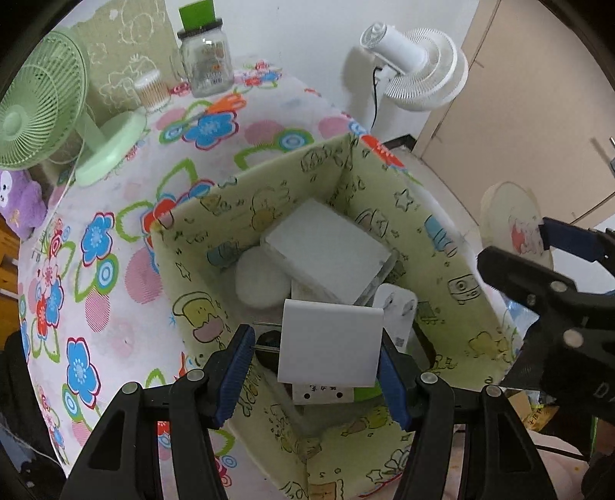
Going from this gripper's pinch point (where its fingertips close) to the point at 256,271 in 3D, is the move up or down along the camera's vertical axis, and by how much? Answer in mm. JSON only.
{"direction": "up", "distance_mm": 32}

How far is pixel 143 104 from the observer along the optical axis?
27.6 cm

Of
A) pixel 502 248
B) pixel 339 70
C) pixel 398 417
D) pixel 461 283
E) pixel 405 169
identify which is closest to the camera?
pixel 398 417

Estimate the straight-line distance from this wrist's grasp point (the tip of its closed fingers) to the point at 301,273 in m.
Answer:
0.037

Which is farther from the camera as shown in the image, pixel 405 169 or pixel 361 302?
pixel 405 169

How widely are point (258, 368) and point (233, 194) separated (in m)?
0.128

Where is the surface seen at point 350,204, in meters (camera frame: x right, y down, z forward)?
(0.033, -0.051, 0.182)

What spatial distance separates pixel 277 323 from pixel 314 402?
7.3 centimetres

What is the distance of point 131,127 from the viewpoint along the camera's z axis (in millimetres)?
260

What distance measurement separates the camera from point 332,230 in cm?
16.1

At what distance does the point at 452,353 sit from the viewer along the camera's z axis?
0.149 meters

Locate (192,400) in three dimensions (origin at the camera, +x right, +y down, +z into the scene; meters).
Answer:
(-0.037, 0.042, 0.060)

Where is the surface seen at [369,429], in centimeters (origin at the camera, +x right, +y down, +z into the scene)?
(4.2, 11.2, 13.4)

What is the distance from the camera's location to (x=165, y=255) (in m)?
0.118

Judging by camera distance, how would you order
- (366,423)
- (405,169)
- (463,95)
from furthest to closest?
(463,95)
(405,169)
(366,423)

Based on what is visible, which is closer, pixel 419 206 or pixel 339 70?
pixel 419 206

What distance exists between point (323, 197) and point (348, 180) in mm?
27

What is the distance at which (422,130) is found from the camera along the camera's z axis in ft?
3.344

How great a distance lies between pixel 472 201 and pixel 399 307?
1273 mm

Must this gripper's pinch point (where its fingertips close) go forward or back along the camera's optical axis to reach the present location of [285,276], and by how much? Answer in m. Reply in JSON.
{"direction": "forward", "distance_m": 0.052}

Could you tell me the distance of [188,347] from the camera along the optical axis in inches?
3.95

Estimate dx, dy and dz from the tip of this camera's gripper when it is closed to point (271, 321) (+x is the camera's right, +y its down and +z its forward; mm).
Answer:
(-32, 9, 61)

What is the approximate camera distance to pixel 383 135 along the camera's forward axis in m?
1.022

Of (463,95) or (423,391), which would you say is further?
(463,95)

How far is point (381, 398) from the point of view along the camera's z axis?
170mm

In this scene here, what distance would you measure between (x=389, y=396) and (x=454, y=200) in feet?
4.465

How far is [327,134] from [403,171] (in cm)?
10.7
